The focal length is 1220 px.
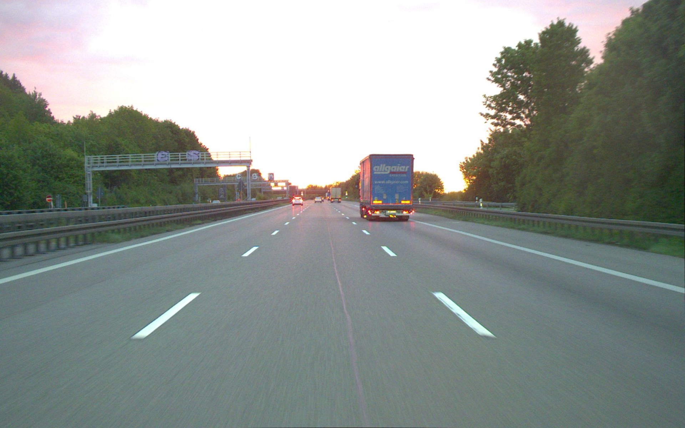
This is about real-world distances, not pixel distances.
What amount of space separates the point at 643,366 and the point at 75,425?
541 cm

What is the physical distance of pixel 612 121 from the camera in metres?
54.0

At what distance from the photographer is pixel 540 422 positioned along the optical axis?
8.45 m

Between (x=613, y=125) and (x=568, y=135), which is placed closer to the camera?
(x=613, y=125)

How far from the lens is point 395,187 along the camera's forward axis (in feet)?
235

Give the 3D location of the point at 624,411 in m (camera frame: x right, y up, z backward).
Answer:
(2.09, -1.47, -9.00)

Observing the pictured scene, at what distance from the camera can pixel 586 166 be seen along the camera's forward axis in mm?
61123

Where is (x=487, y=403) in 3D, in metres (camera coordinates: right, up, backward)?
(1.13, -1.48, -9.40)

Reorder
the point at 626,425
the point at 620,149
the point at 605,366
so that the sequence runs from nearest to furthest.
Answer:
1. the point at 626,425
2. the point at 605,366
3. the point at 620,149

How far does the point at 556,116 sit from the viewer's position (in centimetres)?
7174

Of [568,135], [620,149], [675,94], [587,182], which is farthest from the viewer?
[568,135]

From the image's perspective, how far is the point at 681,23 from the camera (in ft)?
134

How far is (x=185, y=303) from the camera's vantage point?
18227 millimetres

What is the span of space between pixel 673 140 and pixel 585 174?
17.4m

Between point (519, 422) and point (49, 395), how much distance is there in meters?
3.78

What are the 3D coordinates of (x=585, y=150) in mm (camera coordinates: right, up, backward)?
(13081, 3117, -65170)

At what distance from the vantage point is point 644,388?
9.99 m

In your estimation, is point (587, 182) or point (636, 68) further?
point (587, 182)

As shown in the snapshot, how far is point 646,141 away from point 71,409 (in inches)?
1766

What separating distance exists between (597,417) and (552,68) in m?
64.0

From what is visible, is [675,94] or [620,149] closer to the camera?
[675,94]

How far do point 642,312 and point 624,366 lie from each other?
5.20 metres

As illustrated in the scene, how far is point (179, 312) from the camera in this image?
16.7 m
